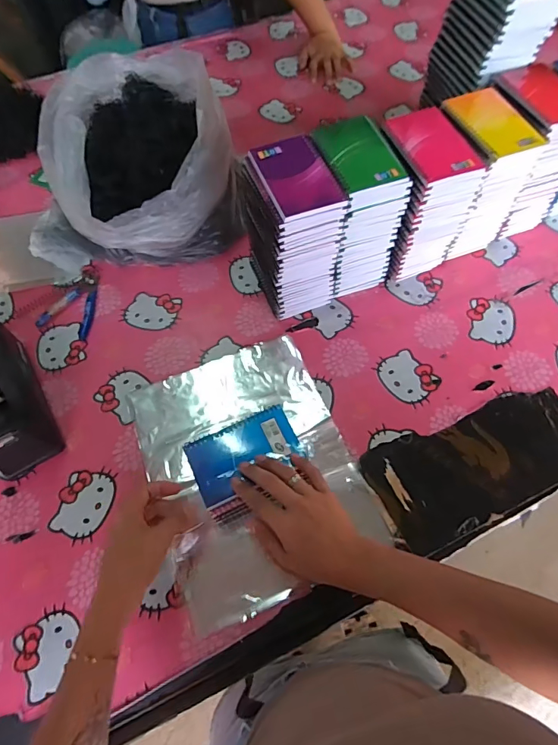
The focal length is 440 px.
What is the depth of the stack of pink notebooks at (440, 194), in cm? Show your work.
Edge pixels: (432, 107), (438, 266)
True size ≈ 23.7 cm
Size in the image = sqrt((438 - 432)^2 + (266 - 107)^2) = 159 px
Depth = focal length * true size / size in the image = 440 * 23.7 / 159 = 65.6 cm
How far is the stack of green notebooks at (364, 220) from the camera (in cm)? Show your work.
Edge pixels: (355, 117), (379, 284)
True size ≈ 24.6 cm
Size in the image = sqrt((379 - 355)^2 + (284 - 117)^2) = 169 px
Depth = focal length * true size / size in the image = 440 * 24.6 / 169 = 64.0 cm
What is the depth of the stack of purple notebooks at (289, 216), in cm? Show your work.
Edge pixels: (287, 138), (312, 309)
True size ≈ 24.5 cm
Size in the image = sqrt((312 - 287)^2 + (309 - 138)^2) = 173 px
Depth = focal length * true size / size in the image = 440 * 24.5 / 173 = 62.3 cm
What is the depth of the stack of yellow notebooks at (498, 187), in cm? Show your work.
Edge pixels: (479, 89), (482, 250)
True size ≈ 24.5 cm
Size in the image = sqrt((482 - 479)^2 + (250 - 89)^2) = 161 px
Depth = focal length * true size / size in the image = 440 * 24.5 / 161 = 67.0 cm
